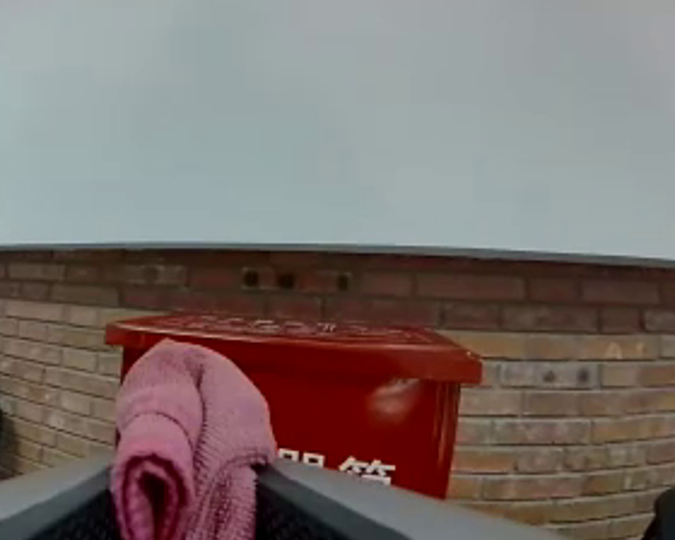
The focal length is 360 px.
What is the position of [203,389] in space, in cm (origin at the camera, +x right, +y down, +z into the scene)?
(-3.9, 3.7, 10.4)

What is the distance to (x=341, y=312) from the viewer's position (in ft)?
2.561

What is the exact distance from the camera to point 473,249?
678mm

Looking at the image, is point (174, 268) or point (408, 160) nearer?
point (408, 160)

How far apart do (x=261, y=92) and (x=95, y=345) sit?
2.337 ft

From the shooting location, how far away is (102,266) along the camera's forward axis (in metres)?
0.773

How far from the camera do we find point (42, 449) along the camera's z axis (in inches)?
27.52

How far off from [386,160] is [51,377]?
3.125 ft

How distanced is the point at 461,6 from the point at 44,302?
1.248m

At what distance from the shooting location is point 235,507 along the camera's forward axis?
84 mm

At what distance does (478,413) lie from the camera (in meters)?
0.762

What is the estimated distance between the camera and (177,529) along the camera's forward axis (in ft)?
0.248

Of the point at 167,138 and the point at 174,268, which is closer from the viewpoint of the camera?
the point at 167,138

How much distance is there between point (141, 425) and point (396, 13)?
2.930 ft

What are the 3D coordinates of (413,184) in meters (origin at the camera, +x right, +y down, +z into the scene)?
(0.139, -0.151, 0.679)

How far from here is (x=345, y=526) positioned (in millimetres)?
71

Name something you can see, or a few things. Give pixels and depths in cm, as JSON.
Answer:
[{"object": "cloth", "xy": [186, 538], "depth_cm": 7.7}]
